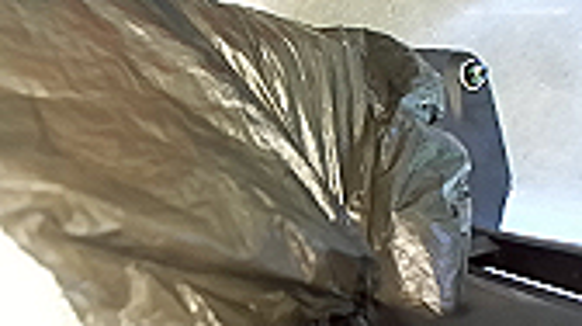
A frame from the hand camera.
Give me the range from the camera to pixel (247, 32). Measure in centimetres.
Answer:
14.5
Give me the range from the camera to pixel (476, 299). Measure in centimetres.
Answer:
14.5
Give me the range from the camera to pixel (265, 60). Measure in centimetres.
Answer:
14.2
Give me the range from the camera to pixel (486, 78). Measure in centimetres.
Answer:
55.8
